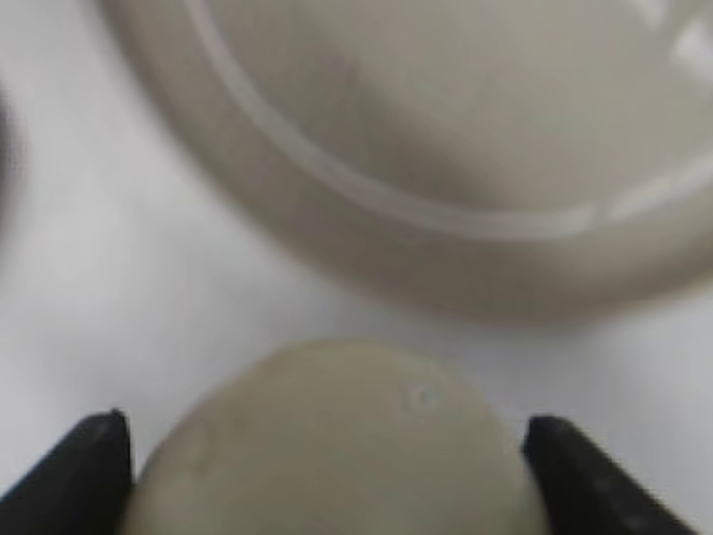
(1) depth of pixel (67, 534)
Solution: about 3.6 inches
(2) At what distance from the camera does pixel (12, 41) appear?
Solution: about 8.6 inches
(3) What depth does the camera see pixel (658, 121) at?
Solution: about 9.5 inches
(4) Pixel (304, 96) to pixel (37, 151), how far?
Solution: about 2.6 inches
